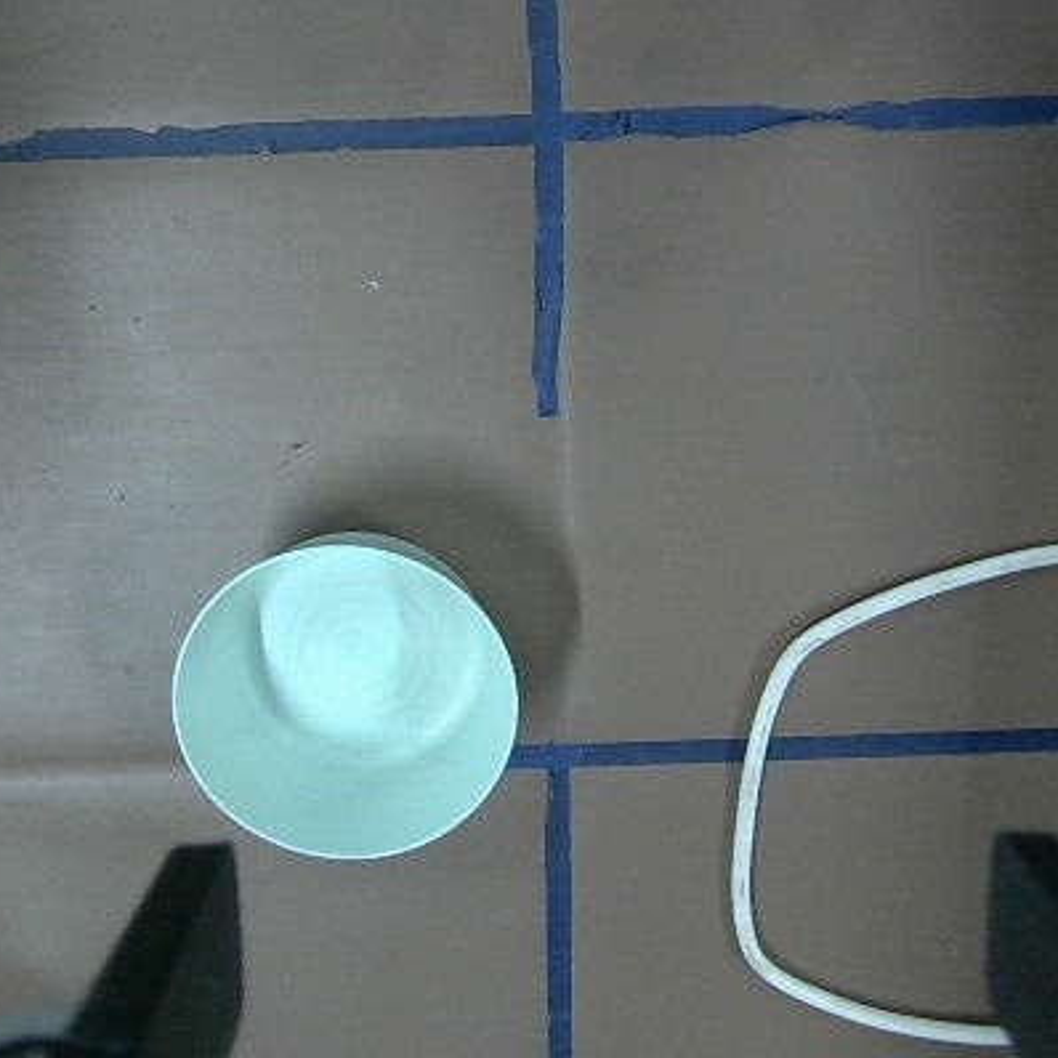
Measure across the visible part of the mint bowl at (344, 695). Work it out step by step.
Physical span ≈ 11.5 cm
Edge pixels: (213, 801), (477, 604)
Span in pixels = √((477 - 213)² + (801 - 604)²) = 329 px
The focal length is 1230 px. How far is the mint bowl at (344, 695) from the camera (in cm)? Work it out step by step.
Distance from the camera = focal length · physical span / span in pixels = 1230 · 11.5 / 329 = 43.0 cm
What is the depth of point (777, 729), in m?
0.477
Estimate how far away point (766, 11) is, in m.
0.408
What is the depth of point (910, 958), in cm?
50.5
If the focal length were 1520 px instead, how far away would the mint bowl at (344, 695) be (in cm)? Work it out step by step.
Distance from the camera = focal length · physical span / span in pixels = 1520 · 11.5 / 329 = 53.1 cm
